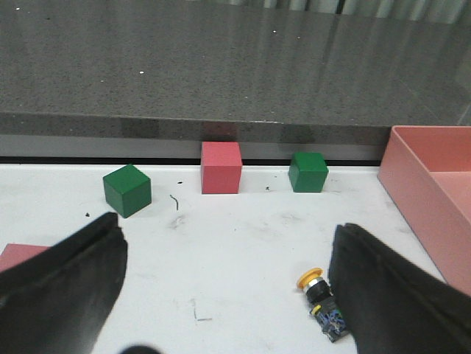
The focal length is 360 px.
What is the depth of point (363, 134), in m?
0.622
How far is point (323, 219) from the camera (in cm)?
56.2
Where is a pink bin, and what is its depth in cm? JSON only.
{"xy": [424, 175], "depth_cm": 52.2}
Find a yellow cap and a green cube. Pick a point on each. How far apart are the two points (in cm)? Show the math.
Yellow cap: pixel (314, 273), depth ≈ 44.5 cm
Green cube: pixel (128, 193), depth ≈ 50.0 cm
Difference in the image plane ≈ 26.2 cm
Depth difference = 50.0 − 44.5 = 5.5 cm
Distance = √(difference in the image plane² + depth difference²) = √(26.2² + 5.5²) = 26.8 cm
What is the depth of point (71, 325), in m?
0.083
